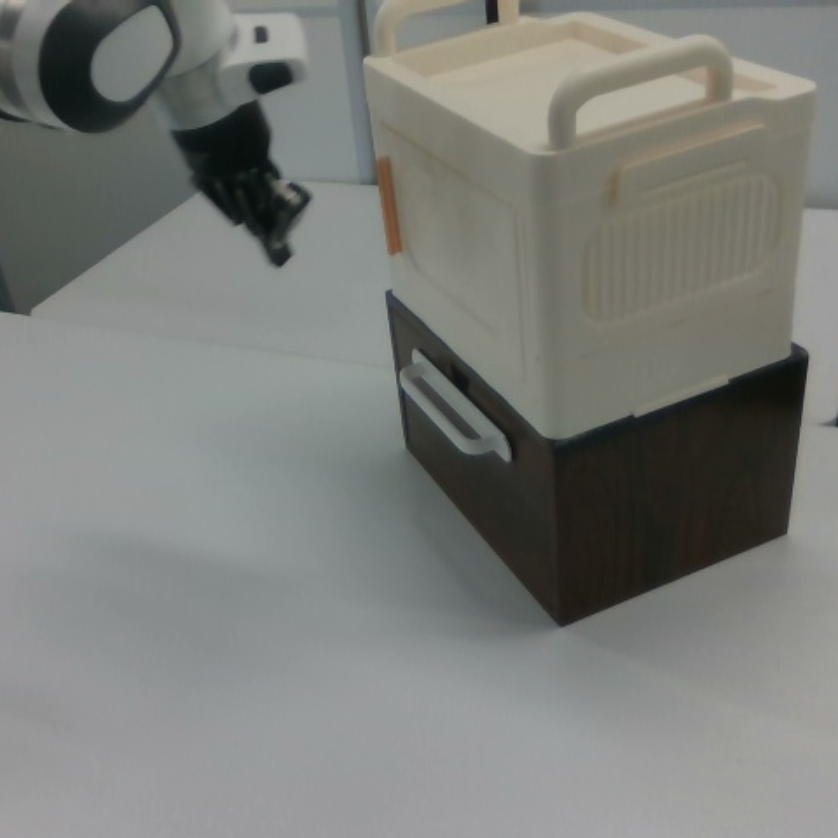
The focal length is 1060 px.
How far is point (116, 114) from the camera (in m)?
0.707
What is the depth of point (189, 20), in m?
0.742
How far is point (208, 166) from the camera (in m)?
0.839
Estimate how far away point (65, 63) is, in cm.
66.9
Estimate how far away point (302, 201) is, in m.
0.869
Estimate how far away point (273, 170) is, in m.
0.864
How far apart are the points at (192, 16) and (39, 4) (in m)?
0.114
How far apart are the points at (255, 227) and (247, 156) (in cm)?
10.0
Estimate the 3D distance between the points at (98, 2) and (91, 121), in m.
0.074
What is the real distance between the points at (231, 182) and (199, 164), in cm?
5.1
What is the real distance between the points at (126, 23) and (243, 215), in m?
0.252
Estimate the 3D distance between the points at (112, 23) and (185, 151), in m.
0.168
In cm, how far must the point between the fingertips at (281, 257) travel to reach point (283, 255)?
2.0
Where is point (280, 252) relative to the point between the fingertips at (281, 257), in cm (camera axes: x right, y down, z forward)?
0.0, -0.2, -2.1
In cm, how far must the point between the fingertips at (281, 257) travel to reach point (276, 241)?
3.5
